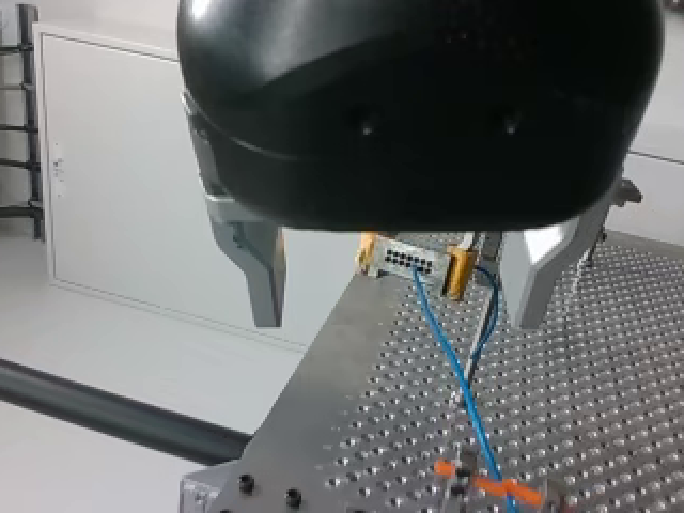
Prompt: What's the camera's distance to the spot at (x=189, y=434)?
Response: approximately 0.5m

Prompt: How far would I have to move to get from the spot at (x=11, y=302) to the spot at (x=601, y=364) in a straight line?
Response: approximately 1.7m

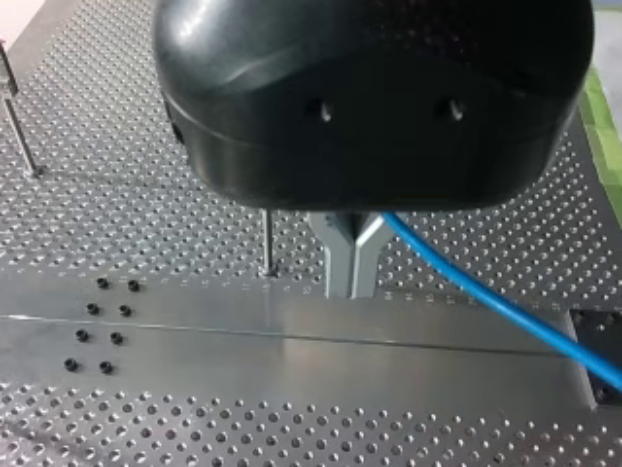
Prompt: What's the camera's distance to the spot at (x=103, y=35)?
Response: approximately 0.9m

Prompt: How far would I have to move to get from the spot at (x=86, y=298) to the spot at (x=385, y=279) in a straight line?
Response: approximately 0.3m

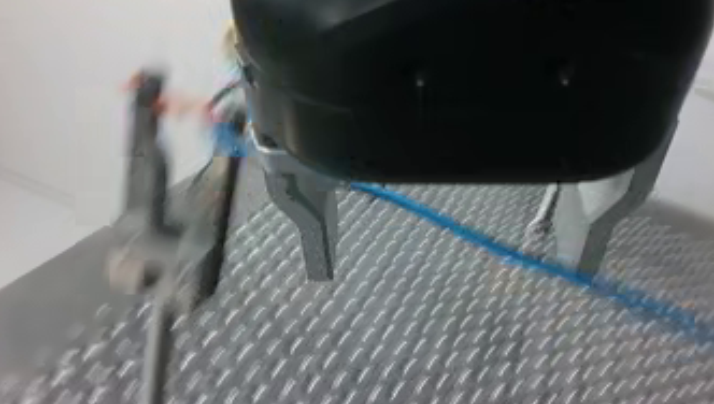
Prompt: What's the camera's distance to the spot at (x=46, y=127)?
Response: approximately 1.6m

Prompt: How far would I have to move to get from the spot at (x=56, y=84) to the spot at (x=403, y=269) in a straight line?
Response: approximately 1.3m

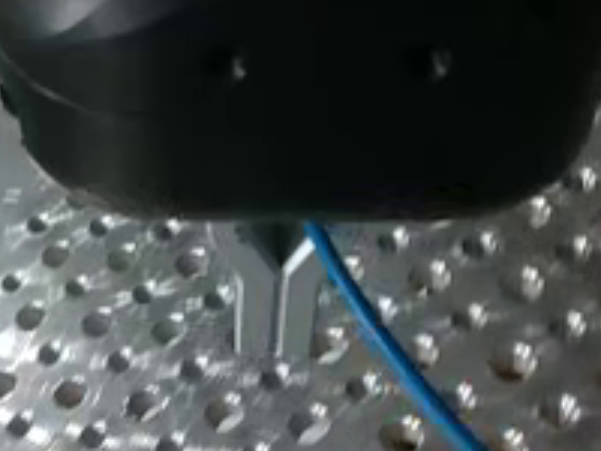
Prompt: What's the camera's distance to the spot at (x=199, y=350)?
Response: approximately 0.2m

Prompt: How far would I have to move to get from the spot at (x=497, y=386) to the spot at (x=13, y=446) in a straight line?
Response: approximately 0.1m

